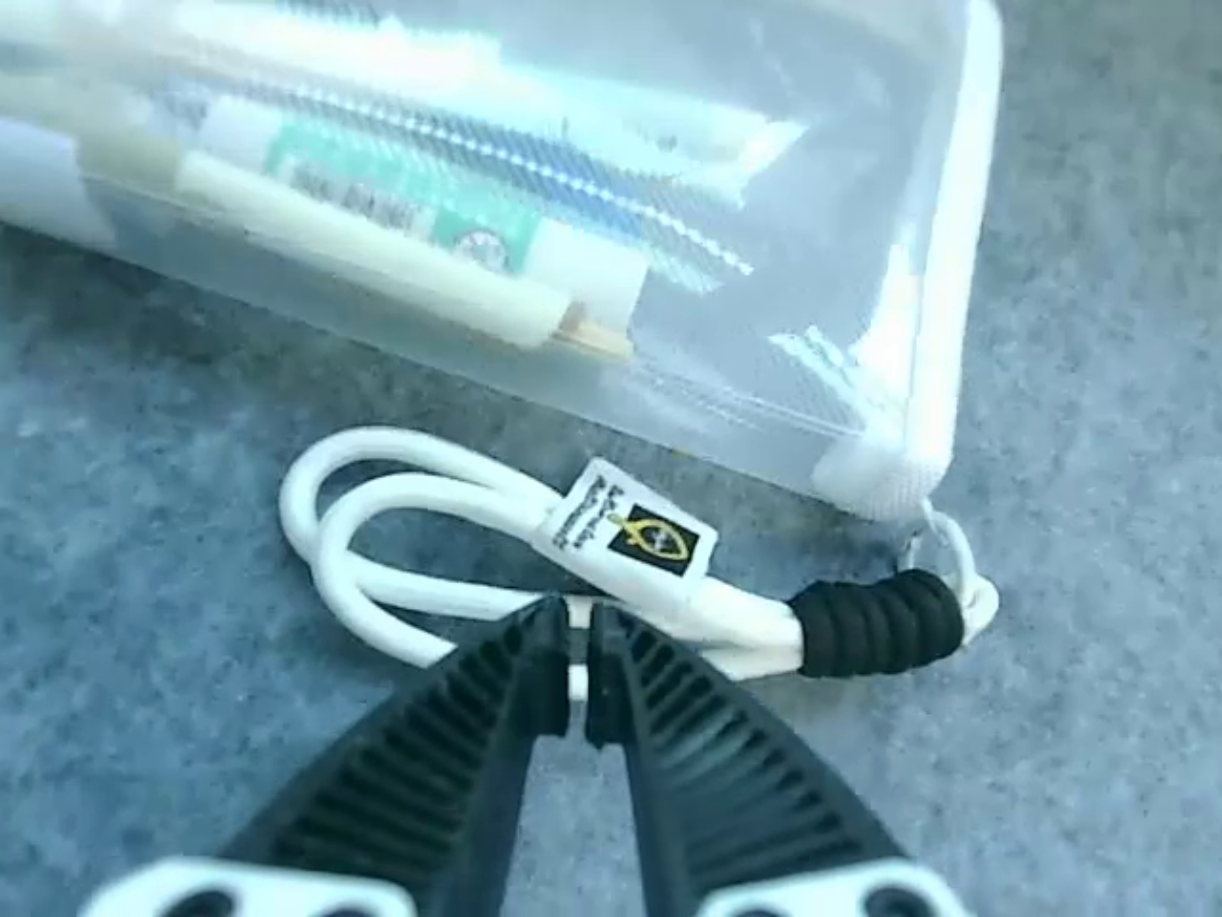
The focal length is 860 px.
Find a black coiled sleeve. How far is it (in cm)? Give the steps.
Position in the image: (877, 619)
Endpoints: (871, 584), (883, 673)
Apparent size = sqrt((883 - 871)^2 + (673 - 584)^2) = 90 px
True size ≈ 1.6 cm
Depth = focal length * true size / apparent size = 860 * 1.6 / 90 = 15.3 cm
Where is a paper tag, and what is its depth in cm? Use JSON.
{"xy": [631, 537], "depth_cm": 14.4}
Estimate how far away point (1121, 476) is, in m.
0.201
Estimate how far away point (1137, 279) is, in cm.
22.1
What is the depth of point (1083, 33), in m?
0.243
